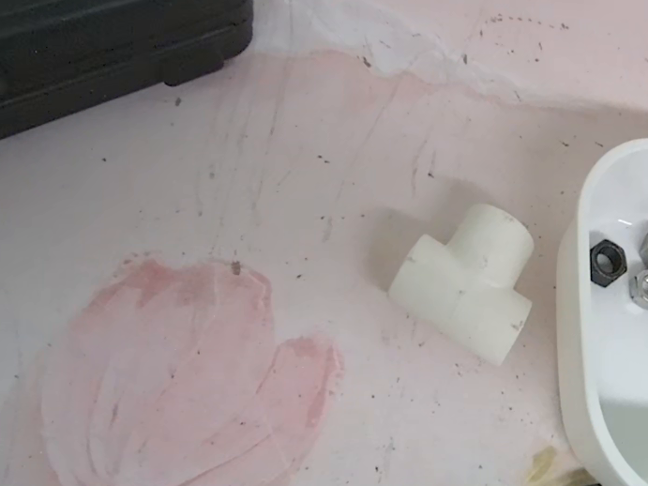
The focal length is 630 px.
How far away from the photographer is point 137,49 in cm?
32.5

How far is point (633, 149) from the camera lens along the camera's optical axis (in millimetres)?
290

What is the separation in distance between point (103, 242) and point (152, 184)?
1.25 inches

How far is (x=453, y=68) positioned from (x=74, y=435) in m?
0.24

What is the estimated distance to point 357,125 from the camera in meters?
0.35

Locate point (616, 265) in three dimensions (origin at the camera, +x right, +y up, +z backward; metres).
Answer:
(0.156, -0.012, -0.316)

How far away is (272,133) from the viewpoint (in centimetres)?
34.7

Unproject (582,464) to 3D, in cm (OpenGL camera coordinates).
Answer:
(12.0, -10.0, -27.9)

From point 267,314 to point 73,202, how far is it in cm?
9.5

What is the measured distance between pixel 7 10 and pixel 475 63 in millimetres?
216

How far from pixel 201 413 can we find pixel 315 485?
5.5 centimetres

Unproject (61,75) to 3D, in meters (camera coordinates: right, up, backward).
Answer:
(-0.103, 0.067, -0.321)

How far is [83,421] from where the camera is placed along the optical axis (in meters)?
0.30

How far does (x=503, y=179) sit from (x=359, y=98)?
88mm

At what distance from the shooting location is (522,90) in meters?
0.36

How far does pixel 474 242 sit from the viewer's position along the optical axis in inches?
11.56

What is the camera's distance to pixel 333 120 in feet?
1.15

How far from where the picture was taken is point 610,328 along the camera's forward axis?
0.31 m
